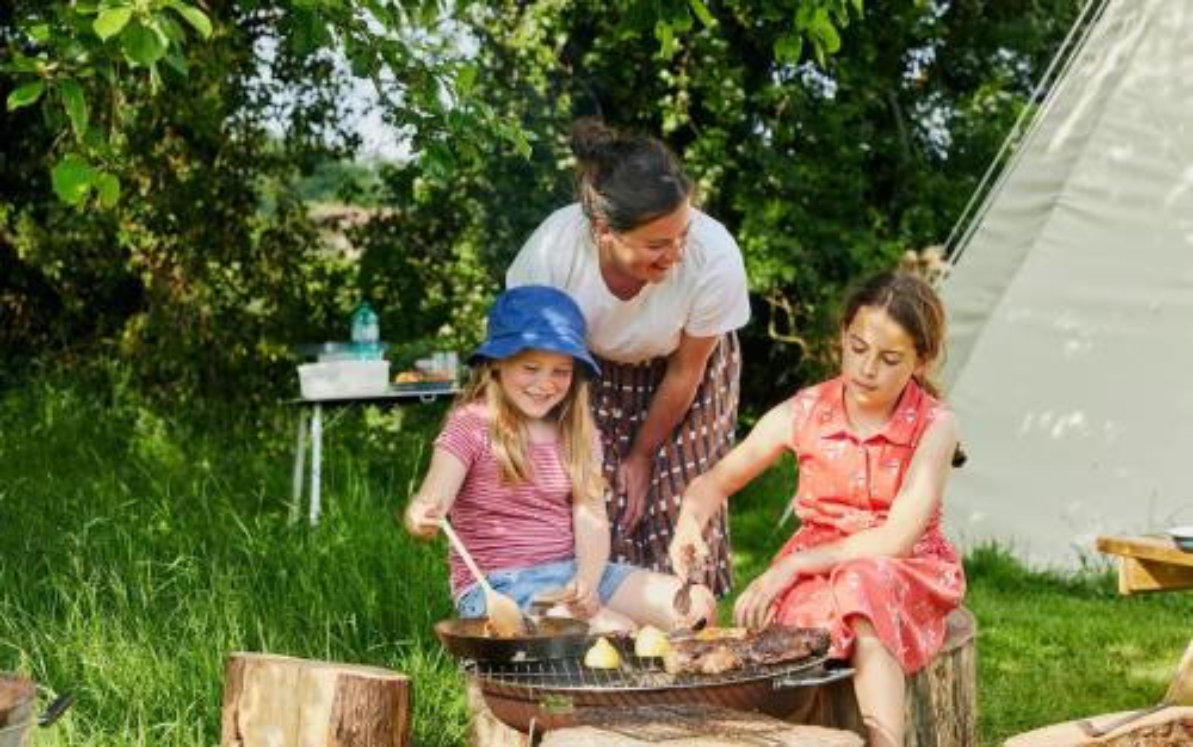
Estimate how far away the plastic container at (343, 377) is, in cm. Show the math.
Endpoints: (299, 381), (389, 376)
Actual size ≈ 30.3 cm
Size in pixels = sqrt((389 - 299)^2 + (381 - 376)^2) = 90 px
Focal length ≈ 1890 px
Distance = focal length * actual size / size in pixels = 1890 * 30.3 / 90 = 636.3 cm
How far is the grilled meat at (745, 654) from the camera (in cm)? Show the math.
Endpoints: (663, 660), (827, 636)
Actual size ≈ 27.5 cm
Size in pixels = sqrt((827 - 663)^2 + (660 - 636)^2) = 166 px
Distance = focal length * actual size / size in pixels = 1890 * 27.5 / 166 = 313.1 cm
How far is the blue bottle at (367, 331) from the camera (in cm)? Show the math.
Endpoints: (361, 303), (370, 359)
Actual size ≈ 20.0 cm
Size in pixels = sqrt((370 - 361)^2 + (359 - 303)^2) = 57 px
Distance = focal length * actual size / size in pixels = 1890 * 20.0 / 57 = 663.2 cm
